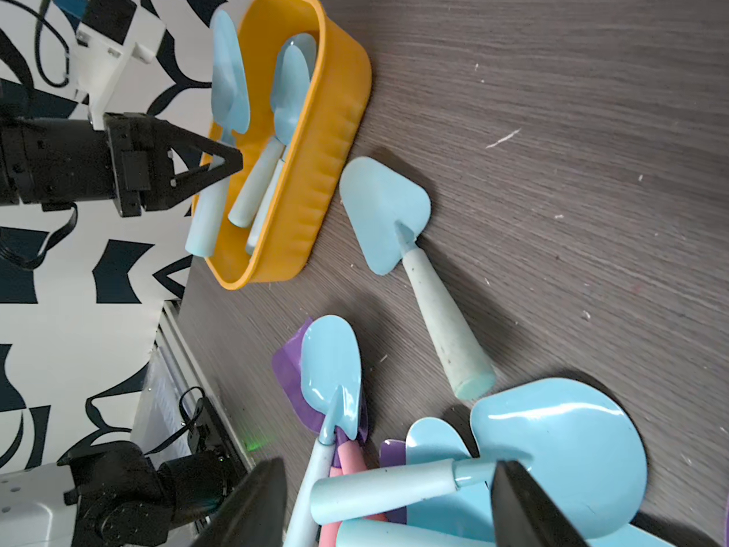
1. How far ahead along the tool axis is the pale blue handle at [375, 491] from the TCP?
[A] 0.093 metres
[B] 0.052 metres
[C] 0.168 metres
[A] 0.093 metres
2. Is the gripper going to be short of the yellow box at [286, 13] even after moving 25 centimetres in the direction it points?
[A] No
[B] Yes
[B] Yes
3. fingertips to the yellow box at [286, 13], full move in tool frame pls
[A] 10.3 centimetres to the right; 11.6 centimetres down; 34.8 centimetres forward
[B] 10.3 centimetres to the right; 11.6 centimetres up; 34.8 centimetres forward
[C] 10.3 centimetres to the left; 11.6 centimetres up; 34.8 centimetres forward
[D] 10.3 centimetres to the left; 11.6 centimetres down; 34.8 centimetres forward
[C] 10.3 centimetres to the left; 11.6 centimetres up; 34.8 centimetres forward
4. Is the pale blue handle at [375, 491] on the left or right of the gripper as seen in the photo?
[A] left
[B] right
[A] left
